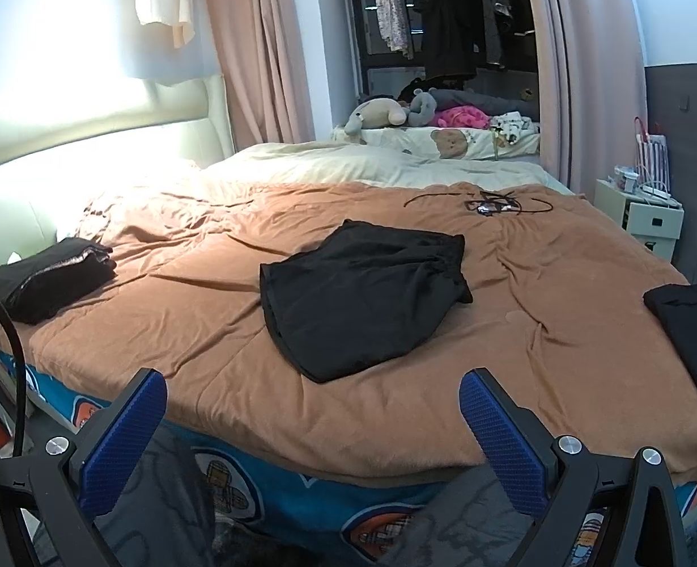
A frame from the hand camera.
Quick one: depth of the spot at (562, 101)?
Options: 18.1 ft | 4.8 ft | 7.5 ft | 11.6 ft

4.8 ft

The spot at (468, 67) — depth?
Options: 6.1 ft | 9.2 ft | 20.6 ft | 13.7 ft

6.1 ft

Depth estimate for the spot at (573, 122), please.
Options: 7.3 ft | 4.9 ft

4.9 ft

